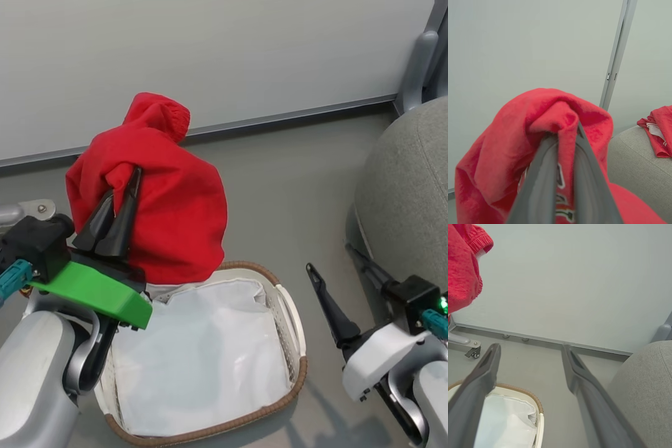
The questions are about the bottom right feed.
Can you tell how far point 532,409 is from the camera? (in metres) About 0.409 metres
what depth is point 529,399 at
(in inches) About 16.5 inches
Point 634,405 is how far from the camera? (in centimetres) About 32.2 centimetres
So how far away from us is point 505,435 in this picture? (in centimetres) About 40.3 centimetres
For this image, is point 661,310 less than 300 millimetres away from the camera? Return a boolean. False
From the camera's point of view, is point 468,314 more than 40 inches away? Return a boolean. False
